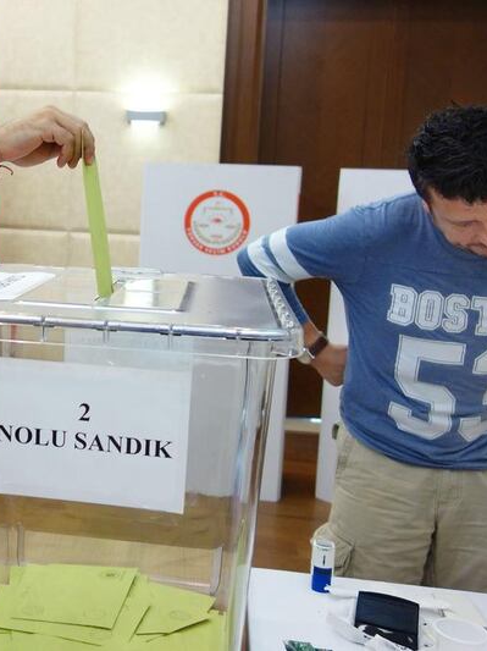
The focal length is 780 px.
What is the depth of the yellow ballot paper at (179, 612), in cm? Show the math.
Edges: (136, 634), (213, 600)
Actual size: about 6.3 cm
Apparent size = sqrt((213 - 136)^2 + (634 - 600)^2) = 84 px
Distance from the camera = focal length * actual size / apparent size = 780 * 6.3 / 84 = 58.5 cm
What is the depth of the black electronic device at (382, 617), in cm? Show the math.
Edges: (354, 608), (419, 628)
Actual size: about 8.6 cm
Apparent size = sqrt((419 - 354)^2 + (628 - 608)^2) = 68 px
Distance from the camera = focal length * actual size / apparent size = 780 * 8.6 / 68 = 98.6 cm
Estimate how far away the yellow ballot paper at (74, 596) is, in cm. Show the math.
Edges: (14, 585), (126, 597)
Actual size: about 8.4 cm
Apparent size = sqrt((126 - 14)^2 + (597 - 585)^2) = 113 px
Distance from the camera = focal length * actual size / apparent size = 780 * 8.4 / 113 = 58.0 cm
